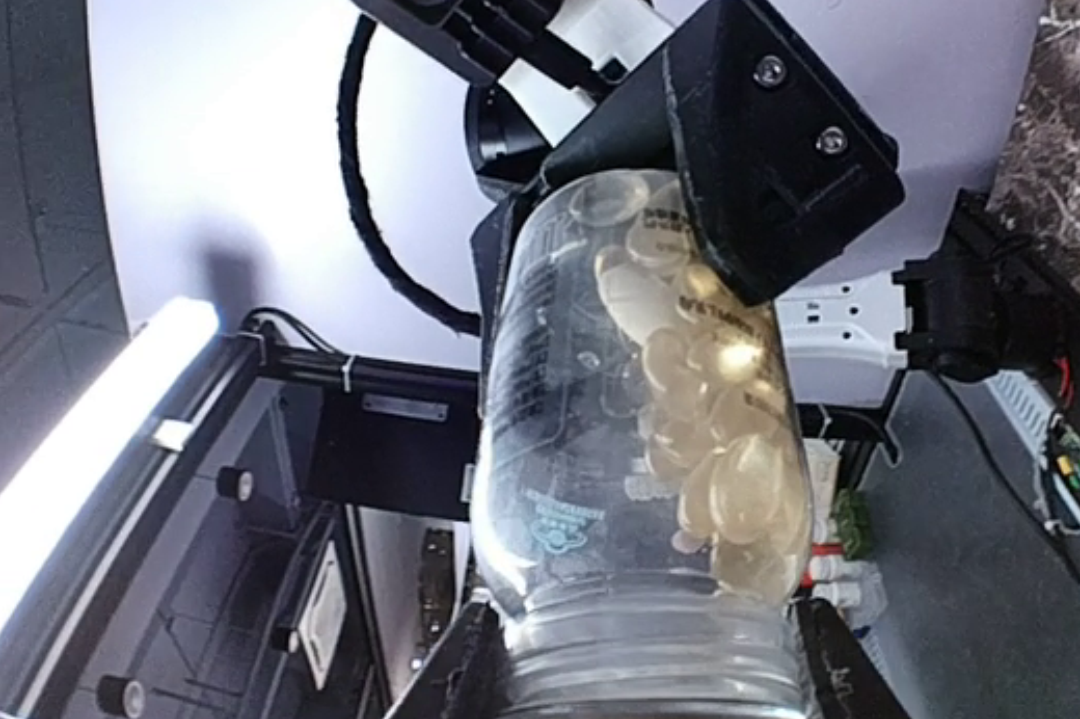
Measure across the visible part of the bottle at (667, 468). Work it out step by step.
Physical span ≈ 4.5 cm
Edge pixels: (478, 468), (804, 468)
Apparent span = 804 - 478 = 326 px
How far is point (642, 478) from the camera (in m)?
0.084
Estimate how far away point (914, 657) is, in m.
0.620
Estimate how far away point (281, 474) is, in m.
4.448
